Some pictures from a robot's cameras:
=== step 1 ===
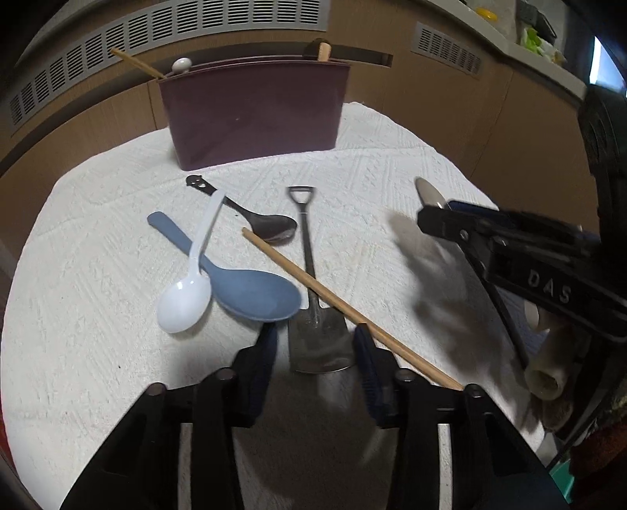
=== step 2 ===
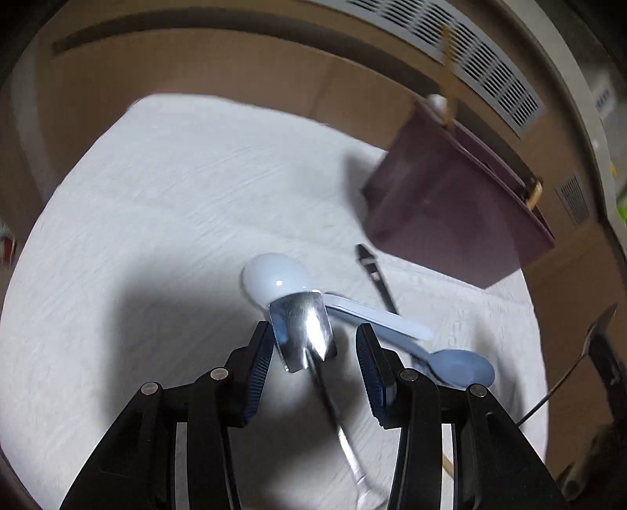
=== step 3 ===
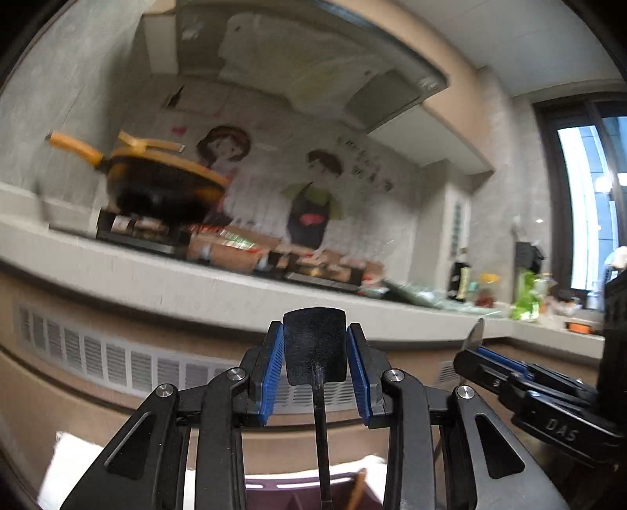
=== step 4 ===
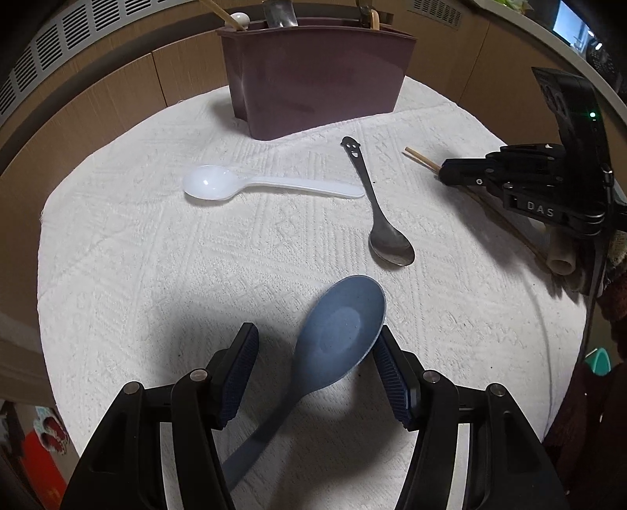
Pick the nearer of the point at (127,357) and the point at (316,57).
the point at (127,357)
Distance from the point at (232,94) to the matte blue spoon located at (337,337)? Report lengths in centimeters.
about 23.3 centimeters
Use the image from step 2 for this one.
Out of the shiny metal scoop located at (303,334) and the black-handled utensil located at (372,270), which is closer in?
the shiny metal scoop
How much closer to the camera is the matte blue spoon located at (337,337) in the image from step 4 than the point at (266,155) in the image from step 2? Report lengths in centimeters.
7.8 centimeters
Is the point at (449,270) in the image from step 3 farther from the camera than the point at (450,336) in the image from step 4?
yes
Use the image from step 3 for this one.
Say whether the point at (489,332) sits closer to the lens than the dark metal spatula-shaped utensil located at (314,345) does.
no
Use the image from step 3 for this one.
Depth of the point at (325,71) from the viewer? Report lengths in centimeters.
about 60.9 centimeters
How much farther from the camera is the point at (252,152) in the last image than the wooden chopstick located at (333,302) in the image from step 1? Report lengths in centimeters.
5.0 centimeters
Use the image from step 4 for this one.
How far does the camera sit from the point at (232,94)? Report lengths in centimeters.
about 18.3 centimeters
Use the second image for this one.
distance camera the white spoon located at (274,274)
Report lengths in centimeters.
about 13.1 centimeters
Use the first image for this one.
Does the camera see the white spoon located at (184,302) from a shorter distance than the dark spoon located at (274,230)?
yes
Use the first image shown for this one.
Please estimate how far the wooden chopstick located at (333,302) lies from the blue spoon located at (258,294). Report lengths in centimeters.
about 4.1 centimeters
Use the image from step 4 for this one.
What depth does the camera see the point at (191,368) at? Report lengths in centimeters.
about 10.9 centimeters
